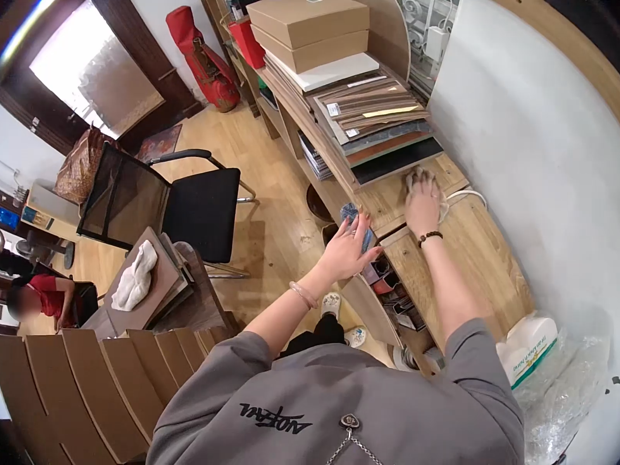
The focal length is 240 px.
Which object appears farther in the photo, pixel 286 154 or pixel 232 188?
pixel 286 154

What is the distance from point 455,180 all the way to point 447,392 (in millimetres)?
498

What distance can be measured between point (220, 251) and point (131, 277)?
1.482 ft

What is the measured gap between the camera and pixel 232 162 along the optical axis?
71.10 inches

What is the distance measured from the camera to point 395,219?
0.51m

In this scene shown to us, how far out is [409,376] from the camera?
0.811 ft

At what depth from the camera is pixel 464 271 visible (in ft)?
1.48

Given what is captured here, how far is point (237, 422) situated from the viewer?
0.16 m

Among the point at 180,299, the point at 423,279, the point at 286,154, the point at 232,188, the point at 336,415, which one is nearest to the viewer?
the point at 336,415

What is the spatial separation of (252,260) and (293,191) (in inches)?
21.16

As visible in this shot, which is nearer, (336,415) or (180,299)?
(336,415)

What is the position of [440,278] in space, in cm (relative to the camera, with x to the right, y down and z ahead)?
(23.2, 7.9, 37.2)

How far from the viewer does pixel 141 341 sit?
1.030 ft

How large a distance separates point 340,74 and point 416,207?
35.3cm

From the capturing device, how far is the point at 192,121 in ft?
6.68

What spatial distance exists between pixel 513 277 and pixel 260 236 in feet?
4.59

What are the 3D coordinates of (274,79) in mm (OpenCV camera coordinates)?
(-120, -509, 667)

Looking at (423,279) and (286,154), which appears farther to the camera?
(286,154)

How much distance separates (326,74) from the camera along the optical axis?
465mm

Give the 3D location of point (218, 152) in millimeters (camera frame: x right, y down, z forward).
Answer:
(-786, -688, 1850)

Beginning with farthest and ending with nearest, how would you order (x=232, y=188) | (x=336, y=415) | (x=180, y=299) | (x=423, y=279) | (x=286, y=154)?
(x=286, y=154), (x=232, y=188), (x=180, y=299), (x=423, y=279), (x=336, y=415)

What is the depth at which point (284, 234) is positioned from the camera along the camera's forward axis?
1541 mm

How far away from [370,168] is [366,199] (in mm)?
83
